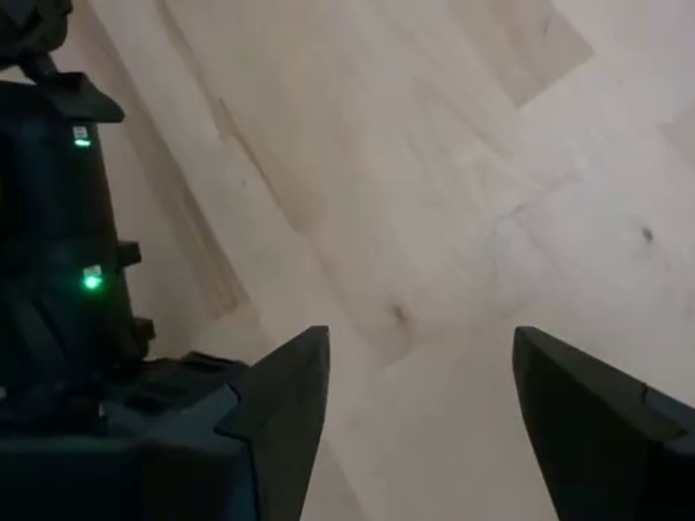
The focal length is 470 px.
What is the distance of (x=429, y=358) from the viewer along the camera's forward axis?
247mm

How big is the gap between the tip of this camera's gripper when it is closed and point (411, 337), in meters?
0.15

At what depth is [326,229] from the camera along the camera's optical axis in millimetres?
273

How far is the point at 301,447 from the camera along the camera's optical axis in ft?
0.27

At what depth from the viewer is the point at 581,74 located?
0.24 metres

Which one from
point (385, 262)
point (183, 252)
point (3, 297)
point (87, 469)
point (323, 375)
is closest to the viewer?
point (87, 469)

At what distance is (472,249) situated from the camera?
246 mm

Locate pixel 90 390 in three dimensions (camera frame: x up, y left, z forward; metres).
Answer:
(-0.055, 0.109, 0.205)

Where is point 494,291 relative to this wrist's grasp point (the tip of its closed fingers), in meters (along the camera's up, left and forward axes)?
(0.003, -0.059, 0.132)

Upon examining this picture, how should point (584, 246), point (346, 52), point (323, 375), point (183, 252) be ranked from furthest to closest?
point (183, 252) → point (346, 52) → point (584, 246) → point (323, 375)

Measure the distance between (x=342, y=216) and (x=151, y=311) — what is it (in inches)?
5.43

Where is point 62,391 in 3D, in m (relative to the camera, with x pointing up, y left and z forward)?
(-0.054, 0.117, 0.200)

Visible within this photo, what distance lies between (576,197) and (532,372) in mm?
170

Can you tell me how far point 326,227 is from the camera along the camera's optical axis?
273 mm

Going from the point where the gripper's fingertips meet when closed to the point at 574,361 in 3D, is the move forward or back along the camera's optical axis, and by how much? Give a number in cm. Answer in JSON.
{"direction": "back", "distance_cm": 2.5}

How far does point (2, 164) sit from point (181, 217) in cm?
12.2

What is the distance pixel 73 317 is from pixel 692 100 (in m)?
0.30

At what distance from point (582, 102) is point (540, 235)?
7.3 centimetres

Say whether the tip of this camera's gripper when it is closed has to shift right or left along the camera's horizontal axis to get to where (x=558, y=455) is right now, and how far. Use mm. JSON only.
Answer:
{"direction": "right", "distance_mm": 20}

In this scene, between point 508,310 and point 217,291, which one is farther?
point 217,291

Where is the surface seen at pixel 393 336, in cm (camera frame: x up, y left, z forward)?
(-4.1, -2.5, 25.4)

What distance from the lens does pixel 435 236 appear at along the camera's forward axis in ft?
0.83

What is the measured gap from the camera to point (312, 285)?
272mm

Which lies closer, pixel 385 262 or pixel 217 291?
pixel 385 262

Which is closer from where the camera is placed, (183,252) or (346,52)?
(346,52)

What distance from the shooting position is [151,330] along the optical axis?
9.82 inches

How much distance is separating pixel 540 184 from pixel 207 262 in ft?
0.65
